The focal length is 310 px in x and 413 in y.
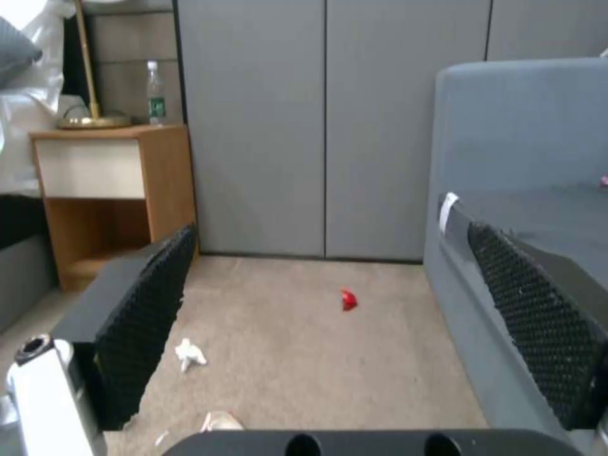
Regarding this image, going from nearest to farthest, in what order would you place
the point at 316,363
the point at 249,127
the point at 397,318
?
the point at 316,363, the point at 397,318, the point at 249,127

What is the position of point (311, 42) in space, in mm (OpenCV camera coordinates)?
(22, -507, 1105)

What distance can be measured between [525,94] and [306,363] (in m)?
0.846

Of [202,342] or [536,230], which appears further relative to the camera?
[202,342]

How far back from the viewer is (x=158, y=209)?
105.7 centimetres

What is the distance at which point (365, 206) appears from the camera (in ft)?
4.048

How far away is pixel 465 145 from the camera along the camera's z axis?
922 mm

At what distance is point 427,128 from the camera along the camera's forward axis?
1.116m

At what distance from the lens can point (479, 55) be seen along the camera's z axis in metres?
1.027

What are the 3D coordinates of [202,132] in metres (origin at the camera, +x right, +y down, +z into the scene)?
(-0.421, -0.299, 1.256)

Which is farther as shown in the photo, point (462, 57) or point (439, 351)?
point (462, 57)

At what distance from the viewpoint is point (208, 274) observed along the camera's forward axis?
121.8 cm

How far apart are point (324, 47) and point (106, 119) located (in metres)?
0.786

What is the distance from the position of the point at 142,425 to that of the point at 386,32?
1116mm

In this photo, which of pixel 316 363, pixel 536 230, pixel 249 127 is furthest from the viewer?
pixel 249 127

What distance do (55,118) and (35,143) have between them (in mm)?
108

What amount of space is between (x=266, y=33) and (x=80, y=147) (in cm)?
68.3

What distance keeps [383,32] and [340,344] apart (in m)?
0.794

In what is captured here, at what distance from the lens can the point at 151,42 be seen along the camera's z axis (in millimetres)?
1189

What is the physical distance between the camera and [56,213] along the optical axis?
42.55 inches

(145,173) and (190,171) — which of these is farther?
(190,171)

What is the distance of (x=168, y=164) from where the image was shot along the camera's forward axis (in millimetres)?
1117

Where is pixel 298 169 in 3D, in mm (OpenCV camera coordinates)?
(-27, -181, 1240)
